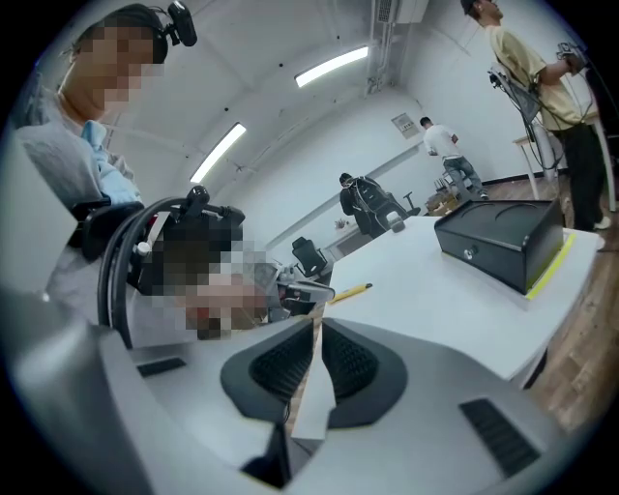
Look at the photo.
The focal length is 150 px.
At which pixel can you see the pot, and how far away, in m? I'd need a view that shows the pot, and this one doesn't.
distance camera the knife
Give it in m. 0.46 meters.
